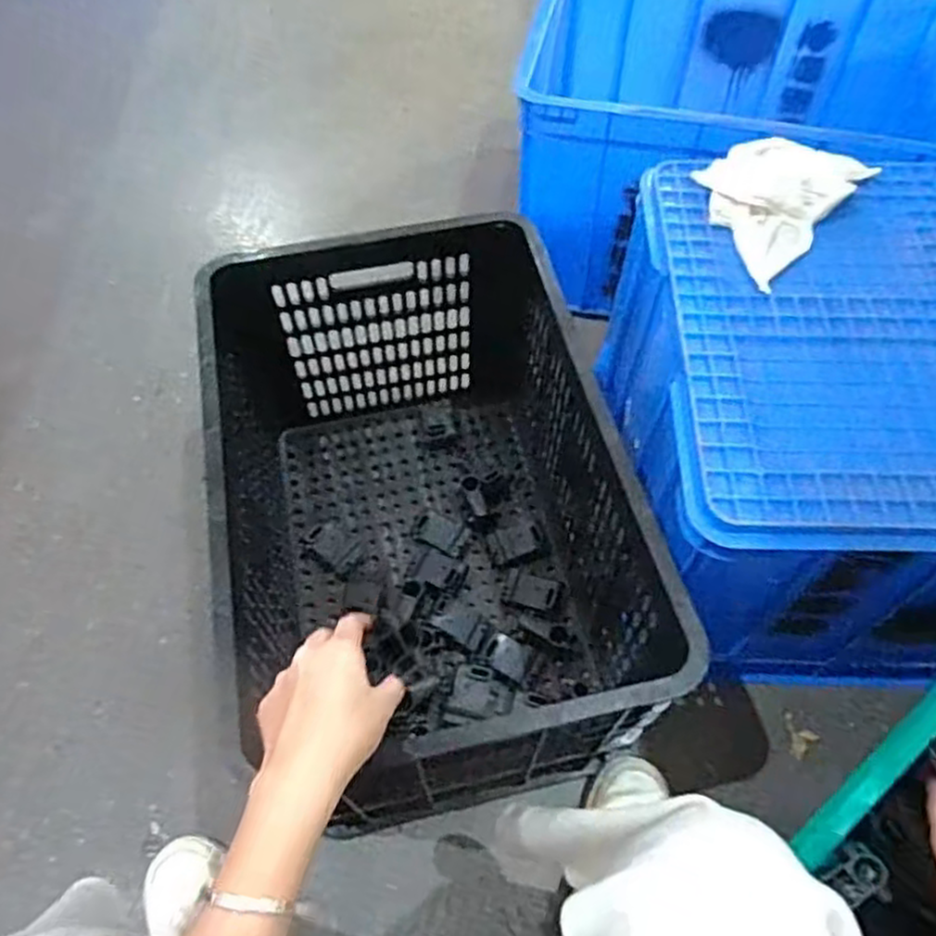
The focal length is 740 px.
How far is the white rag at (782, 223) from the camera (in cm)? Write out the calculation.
Opposite edges: (879, 167), (760, 291)
Actual size ≈ 18.3 cm
Apparent size = √((879 - 760)² + (291 - 167)²) = 172 px
Depth = focal length · actual size / apparent size = 740 · 18.3 / 172 = 78.7 cm
